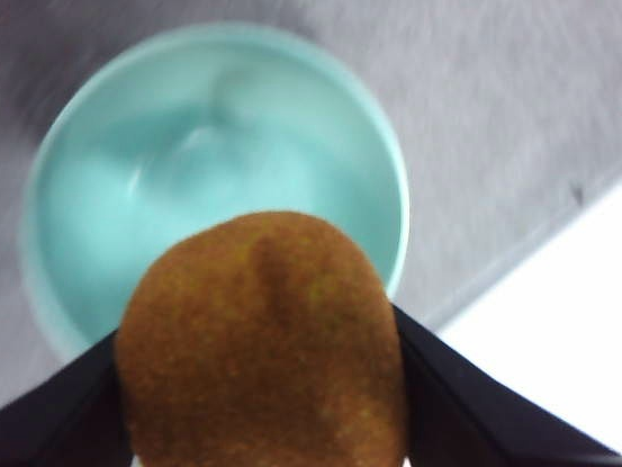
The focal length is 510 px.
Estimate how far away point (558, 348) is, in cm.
25.1
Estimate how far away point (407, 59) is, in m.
0.220
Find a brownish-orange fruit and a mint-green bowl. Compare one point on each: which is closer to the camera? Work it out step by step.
Brownish-orange fruit: at (258, 357), depth ≈ 8.3 cm
Mint-green bowl: at (210, 124), depth ≈ 20.3 cm
Compare the depths: 8.3 < 20.3
Closer to the camera: brownish-orange fruit
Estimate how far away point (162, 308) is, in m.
0.088
